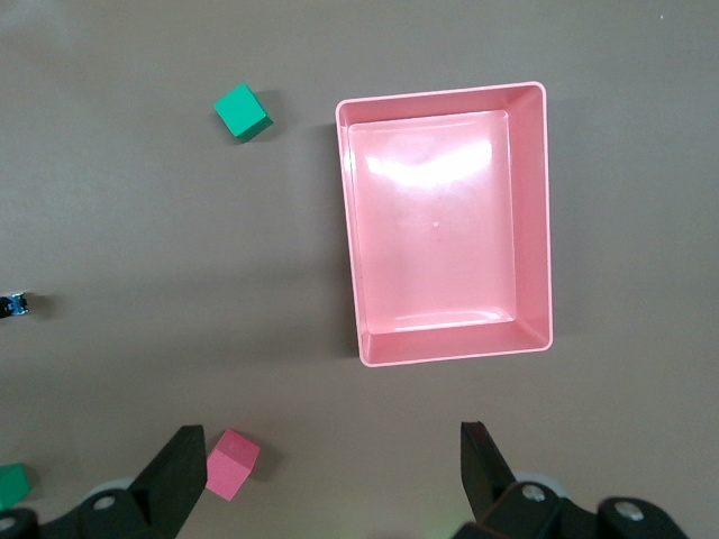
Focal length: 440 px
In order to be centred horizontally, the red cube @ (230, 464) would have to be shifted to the right.
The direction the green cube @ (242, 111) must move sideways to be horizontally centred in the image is right.
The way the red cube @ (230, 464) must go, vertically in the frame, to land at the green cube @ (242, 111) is up.
